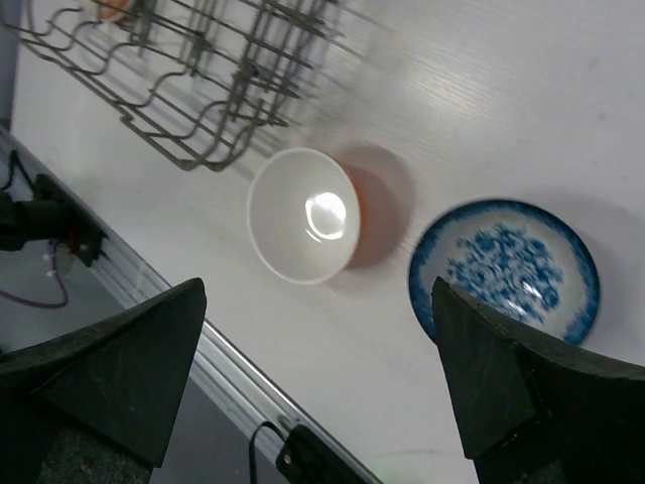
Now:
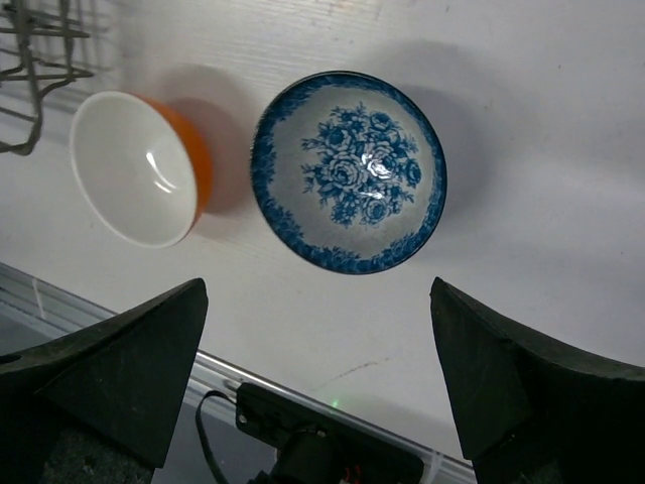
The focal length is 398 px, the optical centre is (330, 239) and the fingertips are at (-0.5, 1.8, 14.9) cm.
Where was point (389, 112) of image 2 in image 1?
[548, 243]
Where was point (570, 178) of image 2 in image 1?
out of view
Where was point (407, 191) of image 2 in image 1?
[538, 312]
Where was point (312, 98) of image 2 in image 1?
[489, 213]
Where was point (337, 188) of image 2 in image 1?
[471, 286]
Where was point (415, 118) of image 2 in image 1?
[577, 256]
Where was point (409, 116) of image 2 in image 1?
[571, 253]
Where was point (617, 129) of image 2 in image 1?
out of view
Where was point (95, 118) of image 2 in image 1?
[285, 165]
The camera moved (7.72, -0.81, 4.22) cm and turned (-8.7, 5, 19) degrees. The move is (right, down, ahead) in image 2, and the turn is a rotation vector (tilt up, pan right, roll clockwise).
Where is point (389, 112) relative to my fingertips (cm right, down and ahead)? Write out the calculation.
Same point in image 1: (548, 243)
Lens distortion: small
Without the rotation = (548, 243) rotated by (8.7, -5, -19) degrees = (490, 120)
Disparity in x = 490 - 389 = 101 px
Pixels from centre = 490 - 330 = 160 px
Depth = (focal length × move right - pixels from centre × move ahead) / disparity = (398 × 7.72 - 160 × 4.22) / 101 = (3072.56 - 675.2) / 101 = 2397.36 / 101 = 23.7 cm
Right of the camera = (x - centre x) × depth / focal length = (389 - 330) × 23.7 / 398 = 3.5 cm
Down from the camera = (y - centre y) × depth / focal length = (112 - 239) × 23.7 / 398 = -7.6 cm
From the fingertips = (right, down, depth) - fingertips = (3.5, -7.6, 23.7) - (-0.5, 1.8, 14.9) = (4.0, -9.4, 8.8) cm
Between the fingers? no
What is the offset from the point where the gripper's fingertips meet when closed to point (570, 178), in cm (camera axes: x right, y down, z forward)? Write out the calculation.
Same point in image 1: out of view, so can't triangulate
Depth by eye ≈ 23.4 cm
Right of the camera ≈ 14.3 cm
Down from the camera ≈ -3.6 cm
From the fingertips = (right, down, depth) - fingertips = (14.3, -3.6, 23.4) - (-0.5, 1.8, 14.9) = (14.8, -5.4, 8.5) cm
Between the fingers? no
